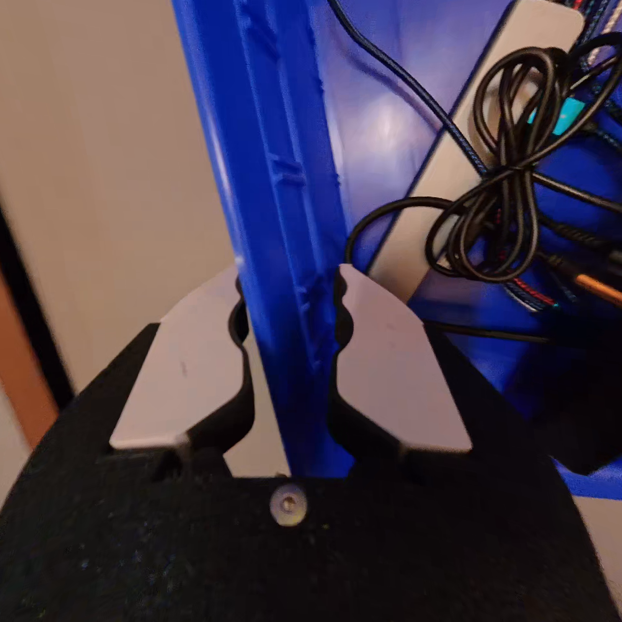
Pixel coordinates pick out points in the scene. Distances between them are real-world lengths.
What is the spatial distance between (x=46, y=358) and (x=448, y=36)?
1.298ft

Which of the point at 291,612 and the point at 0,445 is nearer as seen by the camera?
the point at 291,612

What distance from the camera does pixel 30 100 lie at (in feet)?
0.666

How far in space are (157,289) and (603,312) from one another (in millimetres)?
258

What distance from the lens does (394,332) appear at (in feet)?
0.301

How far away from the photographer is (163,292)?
0.737 feet

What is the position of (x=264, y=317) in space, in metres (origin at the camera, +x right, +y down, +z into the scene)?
(-0.014, 0.001, 0.093)

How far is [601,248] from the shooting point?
11.7 centimetres

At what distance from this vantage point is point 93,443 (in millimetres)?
60

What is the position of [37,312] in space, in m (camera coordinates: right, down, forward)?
(-0.261, 0.000, 0.276)

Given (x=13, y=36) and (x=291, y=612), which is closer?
(x=291, y=612)

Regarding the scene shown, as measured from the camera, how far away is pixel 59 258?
0.242m

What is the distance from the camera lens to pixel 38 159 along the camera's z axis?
21.7 cm

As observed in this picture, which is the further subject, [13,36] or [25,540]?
[13,36]

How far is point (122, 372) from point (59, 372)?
300mm

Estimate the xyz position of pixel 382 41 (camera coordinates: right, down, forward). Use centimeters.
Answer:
(3.3, -12.8, 14.1)

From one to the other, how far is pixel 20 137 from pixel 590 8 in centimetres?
34.6

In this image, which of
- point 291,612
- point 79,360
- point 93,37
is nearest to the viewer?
point 291,612

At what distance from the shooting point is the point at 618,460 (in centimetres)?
12.9

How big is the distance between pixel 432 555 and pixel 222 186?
0.087m

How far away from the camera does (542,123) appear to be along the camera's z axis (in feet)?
0.367

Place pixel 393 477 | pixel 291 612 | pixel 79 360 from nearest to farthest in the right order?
pixel 291 612 < pixel 393 477 < pixel 79 360

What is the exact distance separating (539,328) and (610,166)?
0.250ft
